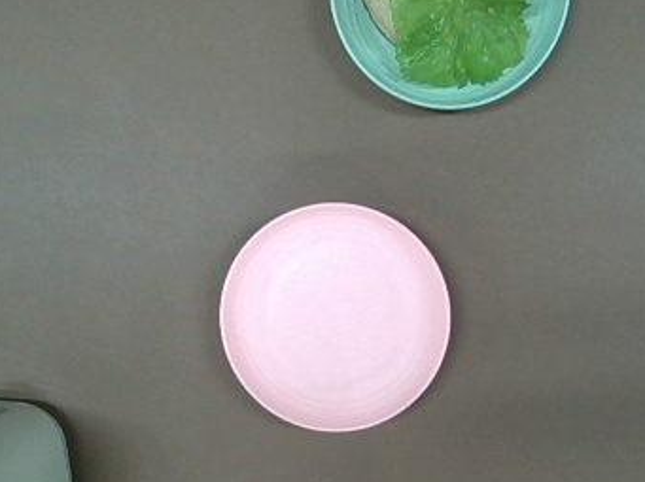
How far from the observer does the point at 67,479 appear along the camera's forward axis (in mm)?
644

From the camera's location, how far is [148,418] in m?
0.664

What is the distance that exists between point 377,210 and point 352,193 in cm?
3.1

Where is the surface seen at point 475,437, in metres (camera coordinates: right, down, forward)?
(0.140, 0.180, 0.650)

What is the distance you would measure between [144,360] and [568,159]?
41.7 centimetres

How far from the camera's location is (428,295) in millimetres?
637

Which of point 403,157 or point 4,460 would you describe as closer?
point 4,460

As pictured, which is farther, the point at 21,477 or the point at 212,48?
the point at 212,48

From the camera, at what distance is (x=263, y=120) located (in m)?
0.657

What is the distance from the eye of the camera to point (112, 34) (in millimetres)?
662

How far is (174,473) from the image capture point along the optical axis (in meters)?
0.663

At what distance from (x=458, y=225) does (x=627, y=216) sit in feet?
0.490

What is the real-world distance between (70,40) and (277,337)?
0.311 m

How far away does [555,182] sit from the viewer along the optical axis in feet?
2.118

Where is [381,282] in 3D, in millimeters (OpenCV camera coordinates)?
(52, 38, 648)

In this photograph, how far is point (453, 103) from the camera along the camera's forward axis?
638 millimetres

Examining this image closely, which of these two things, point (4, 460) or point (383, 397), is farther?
point (383, 397)

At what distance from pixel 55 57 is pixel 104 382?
0.942ft

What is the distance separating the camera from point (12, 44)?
666mm

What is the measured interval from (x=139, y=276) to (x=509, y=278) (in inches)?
13.02

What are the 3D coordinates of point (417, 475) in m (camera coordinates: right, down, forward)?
(0.087, 0.216, 0.653)
